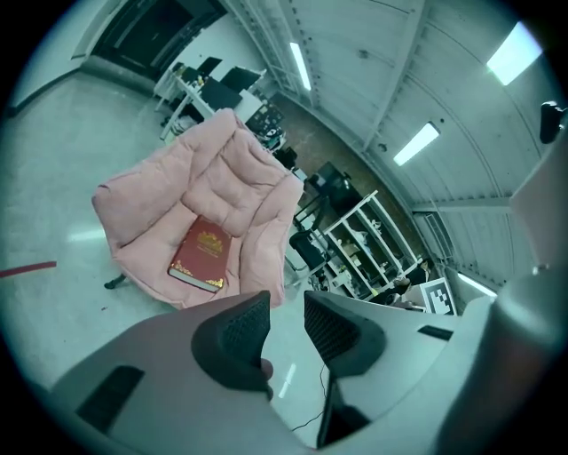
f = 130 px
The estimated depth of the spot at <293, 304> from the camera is 136.5 centimetres.
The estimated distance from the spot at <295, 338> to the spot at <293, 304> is 36.5 centimetres.
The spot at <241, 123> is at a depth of 60.8 centimetres.
